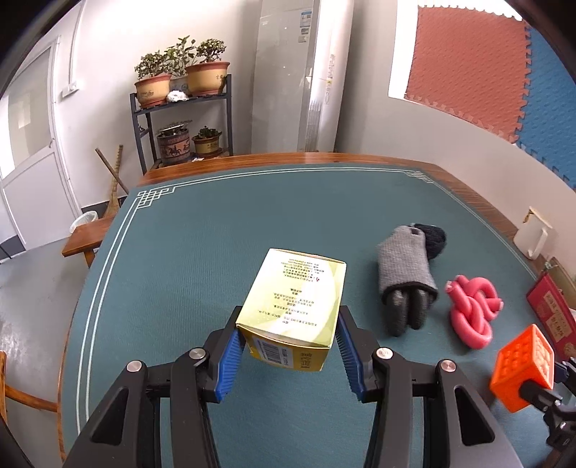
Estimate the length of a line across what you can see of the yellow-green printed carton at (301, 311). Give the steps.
Real size ≈ 4.3 cm
Edge pixels: (246, 299), (336, 319)
Size in the image = √((336 − 246)² + (319 − 299)²) = 92 px
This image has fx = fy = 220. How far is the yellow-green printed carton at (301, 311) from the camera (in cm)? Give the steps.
Depth = focal length × real size / size in the image = 220 × 4.3 / 92 = 10.3 cm
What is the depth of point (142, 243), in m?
0.249
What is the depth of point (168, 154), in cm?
106.6
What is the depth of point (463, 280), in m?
0.195
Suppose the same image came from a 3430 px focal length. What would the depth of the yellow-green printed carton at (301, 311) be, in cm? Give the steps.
Depth = focal length × real size / size in the image = 3430 × 4.3 / 92 = 160.3 cm
